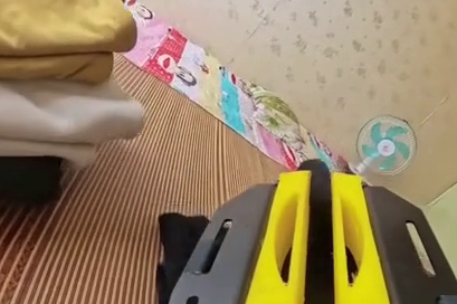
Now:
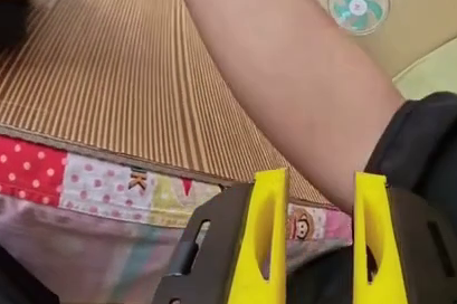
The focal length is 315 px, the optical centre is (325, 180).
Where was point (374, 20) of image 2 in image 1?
[402, 160]
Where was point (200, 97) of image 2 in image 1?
hidden
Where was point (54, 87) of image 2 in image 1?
[92, 272]
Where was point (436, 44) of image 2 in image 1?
out of view
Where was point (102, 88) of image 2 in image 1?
[145, 274]
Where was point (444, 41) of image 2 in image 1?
out of view
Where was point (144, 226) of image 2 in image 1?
out of view
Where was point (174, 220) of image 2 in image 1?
out of view
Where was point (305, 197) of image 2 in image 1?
out of view
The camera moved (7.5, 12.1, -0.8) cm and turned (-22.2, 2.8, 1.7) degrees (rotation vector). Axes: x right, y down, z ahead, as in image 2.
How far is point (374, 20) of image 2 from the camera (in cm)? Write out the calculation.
Match in image 1: (402, 160)
Lens distortion: too large to triangulate
Depth by eye ~ 179.3 cm
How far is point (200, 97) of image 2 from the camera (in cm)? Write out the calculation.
Match in image 1: hidden, so can't triangulate
Depth by eye ~ 55.6 cm
